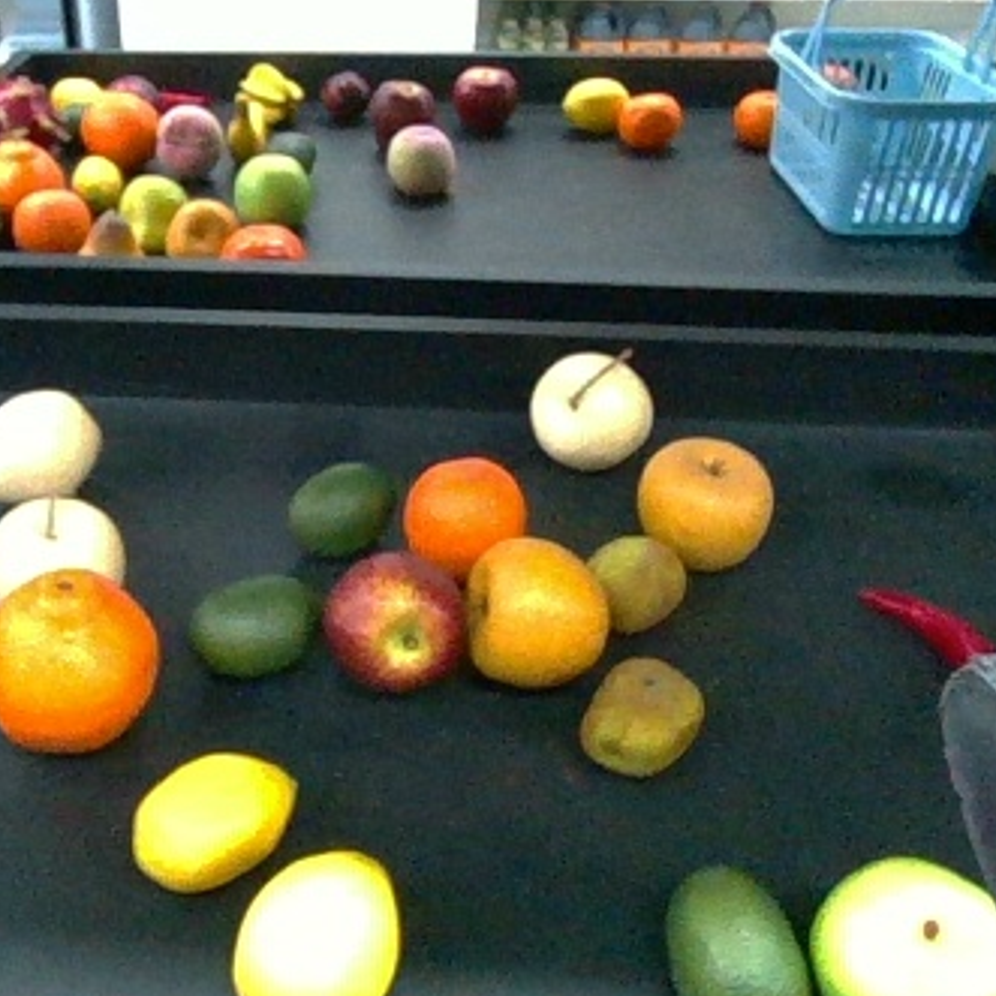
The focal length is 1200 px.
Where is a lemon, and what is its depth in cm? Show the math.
Pixel: (212, 819)
Edge pixels: (154, 878), (268, 763)
Apparent span = √((268 - 154)² + (878 - 763)²) = 162 px
Actual span ≈ 7.7 cm
Distance from the camera = focal length · actual span / apparent span = 1200 · 7.7 / 162 = 57.0 cm
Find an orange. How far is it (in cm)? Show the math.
Pixel: (70, 648)
Edge pixels: (69, 570), (69, 753)
Apparent span = 753 - 570 = 183 px
Actual span ≈ 9.8 cm
Distance from the camera = focal length · actual span / apparent span = 1200 · 9.8 / 183 = 64.3 cm
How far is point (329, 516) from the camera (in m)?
0.817
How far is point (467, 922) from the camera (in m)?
0.568
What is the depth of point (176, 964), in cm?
55.0
